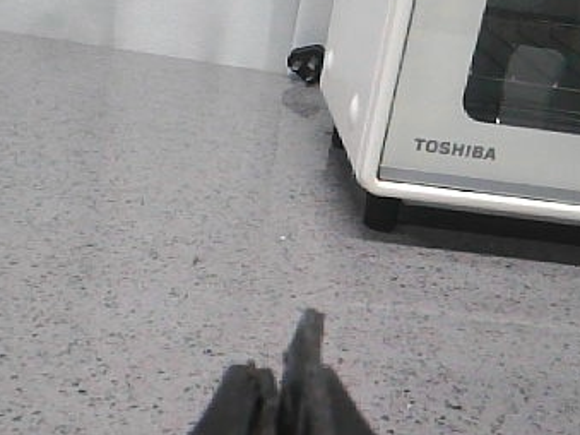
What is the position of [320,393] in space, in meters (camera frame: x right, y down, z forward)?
(0.004, 0.023, 0.108)

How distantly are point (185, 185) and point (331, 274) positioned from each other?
0.118 metres

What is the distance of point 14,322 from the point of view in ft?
0.989

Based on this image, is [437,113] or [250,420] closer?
[250,420]

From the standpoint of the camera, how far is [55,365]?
280 mm

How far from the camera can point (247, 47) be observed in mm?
763

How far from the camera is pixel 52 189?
426mm

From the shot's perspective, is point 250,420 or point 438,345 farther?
point 438,345

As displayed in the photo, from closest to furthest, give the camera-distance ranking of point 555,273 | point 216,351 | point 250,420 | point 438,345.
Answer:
point 250,420
point 216,351
point 438,345
point 555,273

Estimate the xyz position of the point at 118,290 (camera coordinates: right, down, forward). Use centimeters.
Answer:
(-6.9, 2.9, 33.6)

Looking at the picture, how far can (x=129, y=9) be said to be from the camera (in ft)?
2.437

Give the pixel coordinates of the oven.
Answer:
(563,52)

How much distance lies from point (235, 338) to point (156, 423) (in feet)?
0.204

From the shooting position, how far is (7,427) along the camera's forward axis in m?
0.247

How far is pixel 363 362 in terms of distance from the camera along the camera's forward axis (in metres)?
0.311

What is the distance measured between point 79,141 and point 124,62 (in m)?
0.229

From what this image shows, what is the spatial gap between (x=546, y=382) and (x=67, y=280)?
7.54 inches

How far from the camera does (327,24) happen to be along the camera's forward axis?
2.496 feet
